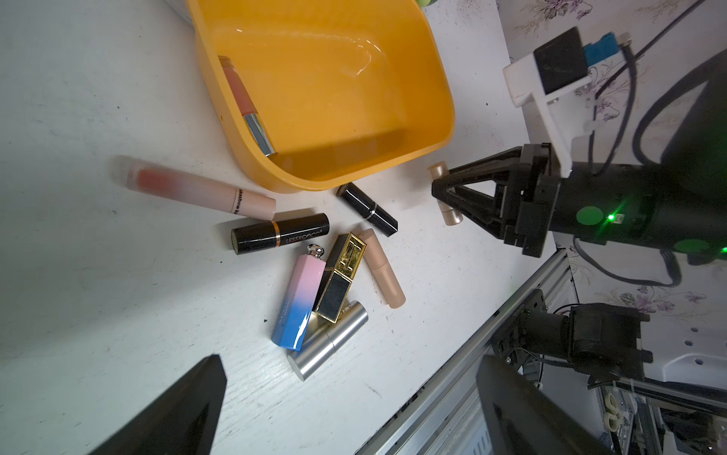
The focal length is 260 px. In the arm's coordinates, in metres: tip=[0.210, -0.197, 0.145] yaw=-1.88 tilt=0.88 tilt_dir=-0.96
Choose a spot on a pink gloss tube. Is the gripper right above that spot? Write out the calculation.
Pink gloss tube: pixel (150, 179)
Where the gripper would land: (258, 321)
Offset right in the picture ≈ -0.077 m
Offset up in the picture ≈ 0.090 m
Picture right, in the arm's axes = (cos(yaw), sin(yaw)) = (cos(-1.88), sin(-1.88)) = (-0.304, -0.953)
Picture up, in the arm's axes = (-sin(yaw), cos(yaw)) = (0.953, -0.304)
Move = offset right × picture right + offset up × picture up = -0.077 × (-0.304, -0.953) + 0.090 × (0.953, -0.304) = (0.109, 0.046) m
New position = tip + move = (0.210, -0.197) + (0.109, 0.046) = (0.319, -0.151) m
Length of the move = √(0.109² + 0.046²) = 0.118 m
Lined up (within 0.02 m)? 0.118 ≥ 0.02, so no
